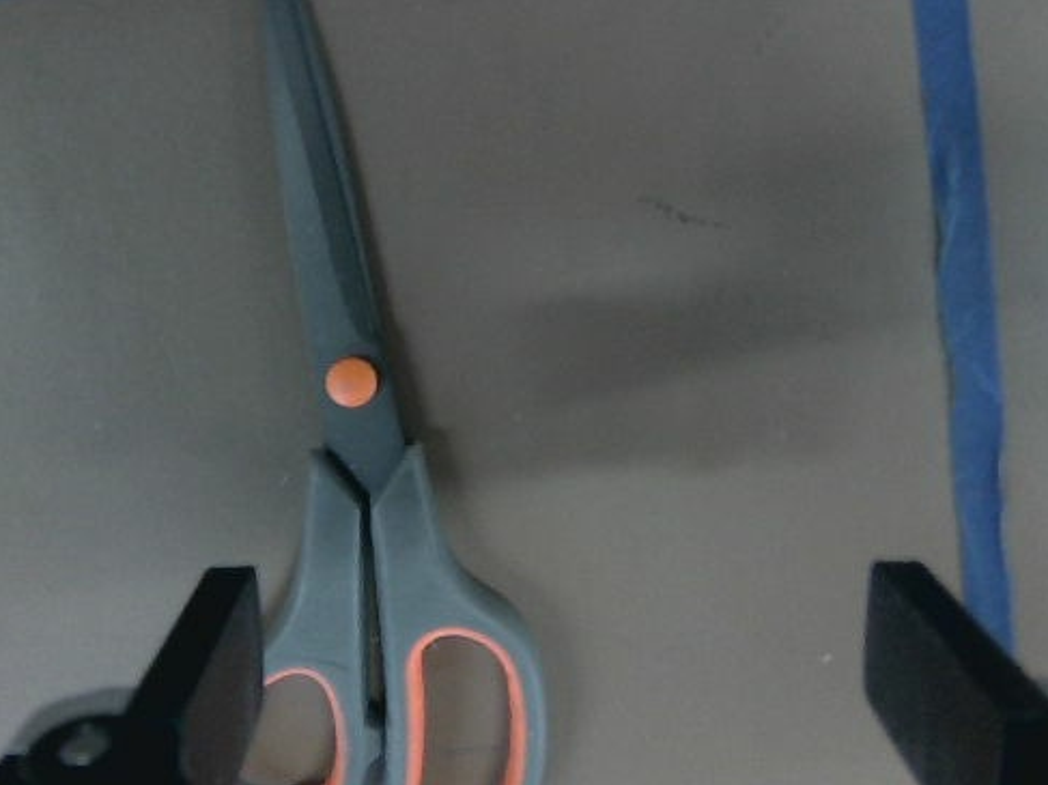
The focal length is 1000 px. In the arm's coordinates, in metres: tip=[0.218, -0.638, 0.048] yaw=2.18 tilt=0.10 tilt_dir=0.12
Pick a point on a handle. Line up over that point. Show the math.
Handle: at (433, 601)
Where the gripper would land: (550, 538)
Error right in the image ≈ -0.023 m
Error up in the image ≈ -0.009 m
Image right, in the arm's axes = (cos(yaw), sin(yaw)) = (cos(2.18), sin(2.18)) = (-0.572, 0.820)
Image up, in the arm's axes = (-sin(yaw), cos(yaw)) = (-0.820, -0.572)
Move = error right × image right + error up × image up = -0.023 × (-0.572, 0.820) + (-0.009) × (-0.820, -0.572) = (0.021, -0.014) m
New position = tip + move = (0.218, -0.638) + (0.021, -0.014) = (0.239, -0.652) m
Length of the move = √(0.021² + (-0.014)²) = 0.025 m
Already lined up (within 0.02 m)? 0.025 ≥ 0.02, so no
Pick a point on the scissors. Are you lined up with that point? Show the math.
Scissors: at (375, 547)
Where the gripper would land: (550, 538)
Error right in the image ≈ -0.035 m
Error up in the image ≈ 0.002 m
Image right, in the arm's axes = (cos(yaw), sin(yaw)) = (cos(2.18), sin(2.18)) = (-0.572, 0.820)
Image up, in the arm's axes = (-sin(yaw), cos(yaw)) = (-0.820, -0.572)
Move = error right × image right + error up × image up = -0.035 × (-0.572, 0.820) + 0.002 × (-0.820, -0.572) = (0.018, -0.030) m
New position = tip + move = (0.218, -0.638) + (0.018, -0.030) = (0.236, -0.668) m
Length of the move = √(0.018² + (-0.030)²) = 0.035 m
Lined up (within 0.02 m)? 0.035 ≥ 0.02, so no
